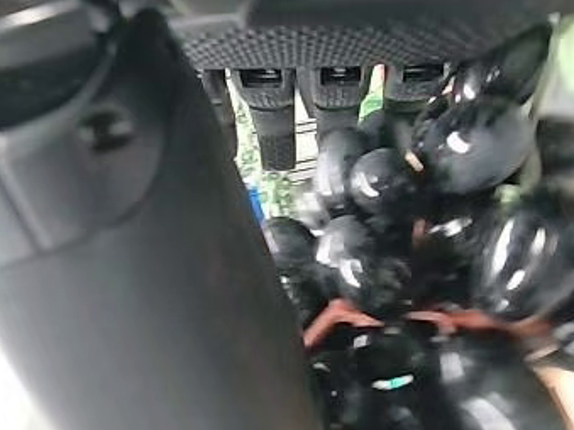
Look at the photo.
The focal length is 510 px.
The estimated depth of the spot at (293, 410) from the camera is 7.8cm.
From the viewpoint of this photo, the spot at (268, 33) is 6.9cm away.
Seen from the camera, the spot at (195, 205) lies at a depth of 6.0cm.
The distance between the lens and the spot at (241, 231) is 6.7cm.
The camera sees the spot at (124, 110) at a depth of 5.2cm.
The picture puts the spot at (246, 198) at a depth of 7.0cm.
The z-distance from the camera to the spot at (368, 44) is 7.2cm.
